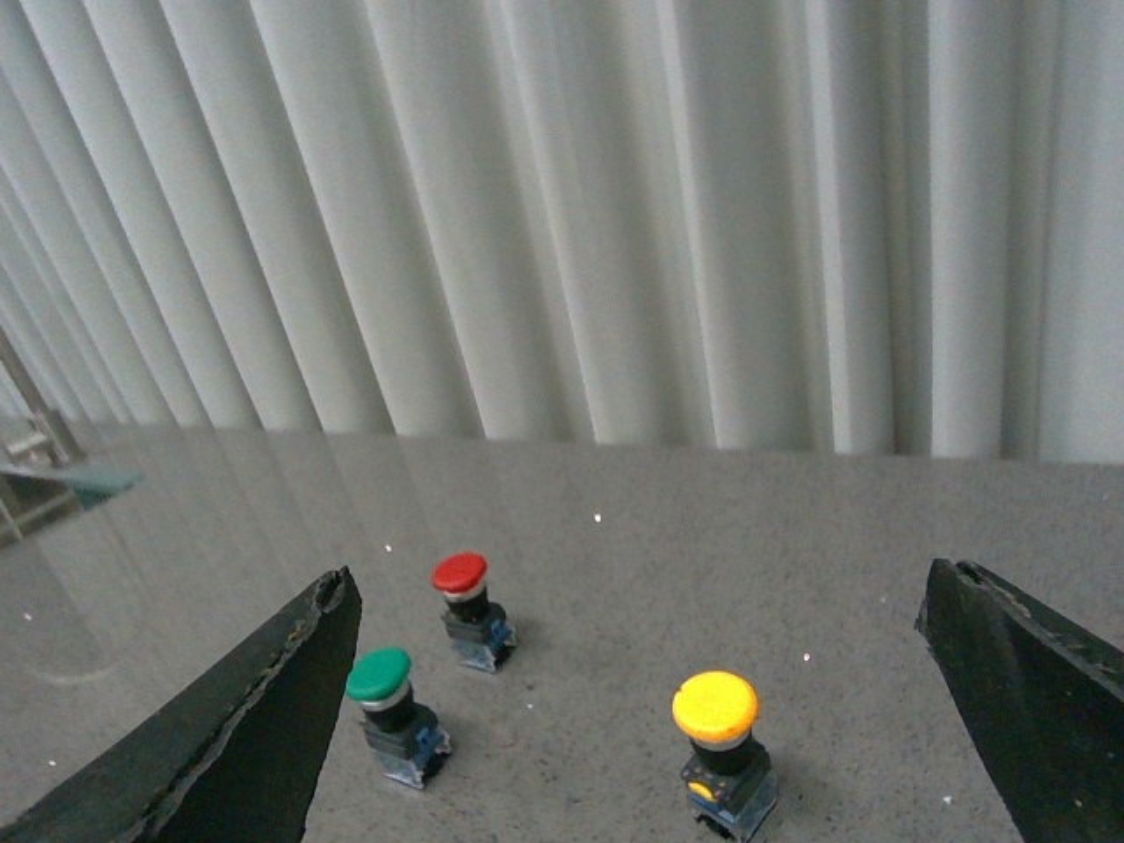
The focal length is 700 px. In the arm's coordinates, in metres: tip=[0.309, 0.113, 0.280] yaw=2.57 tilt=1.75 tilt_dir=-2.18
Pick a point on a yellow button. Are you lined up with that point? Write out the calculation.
Yellow button: pixel (719, 738)
Where the gripper would land if lowered straight down: below the picture
Offset right in the picture ≈ 0.019 m
Offset up in the picture ≈ 0.156 m
Picture right, in the arm's axes = (cos(yaw), sin(yaw)) = (cos(2.57), sin(2.57)) = (-0.841, 0.541)
Picture up, in the arm's axes = (-sin(yaw), cos(yaw)) = (-0.541, -0.841)
Move = offset right × picture right + offset up × picture up = 0.019 × (-0.841, 0.541) + 0.156 × (-0.541, -0.841) = (-0.100, -0.121) m
Goal = tip + move = (0.309, 0.113) + (-0.100, -0.121) = (0.209, -0.008) m
Distance to move = √((-0.100)² + (-0.121)²) = 0.157 m
Lined up (within 0.02 m)? 0.157 ≥ 0.02, so no
